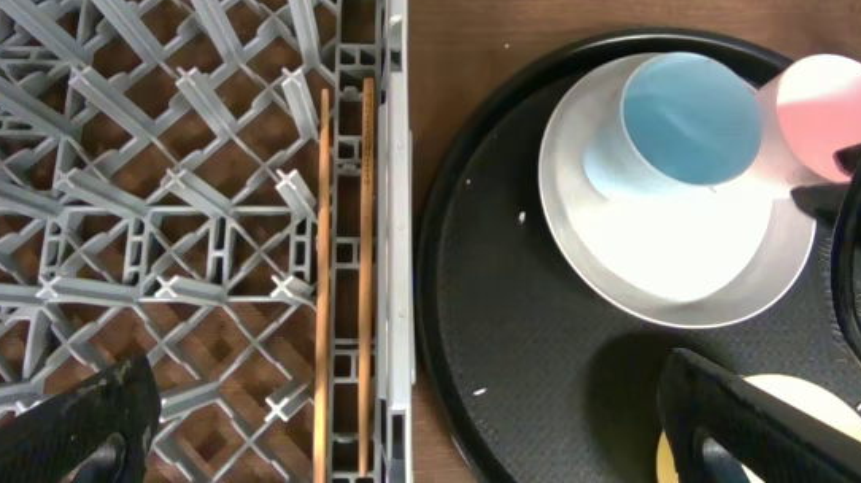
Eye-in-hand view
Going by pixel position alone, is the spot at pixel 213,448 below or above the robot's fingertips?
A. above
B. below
B.
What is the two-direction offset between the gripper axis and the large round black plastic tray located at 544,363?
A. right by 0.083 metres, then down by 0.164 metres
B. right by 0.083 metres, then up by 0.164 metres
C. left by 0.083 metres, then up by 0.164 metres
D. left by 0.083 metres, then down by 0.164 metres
A.
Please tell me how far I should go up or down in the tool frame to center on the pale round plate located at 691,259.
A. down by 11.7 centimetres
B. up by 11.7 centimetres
A.
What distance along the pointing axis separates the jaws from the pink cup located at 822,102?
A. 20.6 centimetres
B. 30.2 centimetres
A.
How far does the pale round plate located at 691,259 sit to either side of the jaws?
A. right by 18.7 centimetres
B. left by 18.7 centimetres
A.
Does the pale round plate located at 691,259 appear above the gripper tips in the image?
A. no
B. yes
B.
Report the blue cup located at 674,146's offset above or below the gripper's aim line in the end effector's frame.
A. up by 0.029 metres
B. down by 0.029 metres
B.
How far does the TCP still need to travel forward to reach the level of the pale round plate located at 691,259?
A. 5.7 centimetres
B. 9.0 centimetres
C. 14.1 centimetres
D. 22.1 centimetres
D.
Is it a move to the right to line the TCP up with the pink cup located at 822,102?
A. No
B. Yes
B.
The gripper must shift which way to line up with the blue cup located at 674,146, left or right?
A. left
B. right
B.
